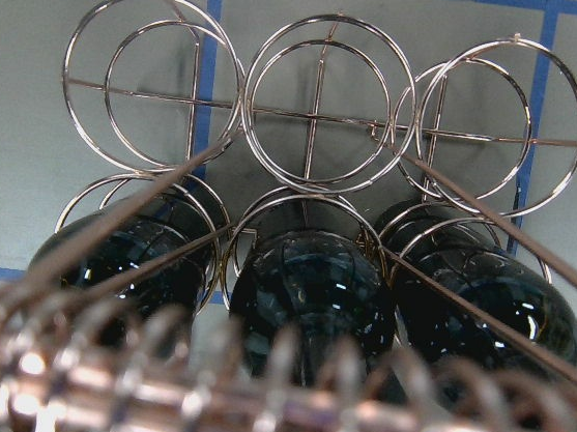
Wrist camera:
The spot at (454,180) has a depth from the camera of 35 cm.
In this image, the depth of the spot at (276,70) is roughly 34 cm.
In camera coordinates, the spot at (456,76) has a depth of 34 cm.
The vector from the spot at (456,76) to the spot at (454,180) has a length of 7 cm.
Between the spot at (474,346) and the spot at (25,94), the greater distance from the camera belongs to the spot at (25,94).
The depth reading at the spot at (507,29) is 34 cm.
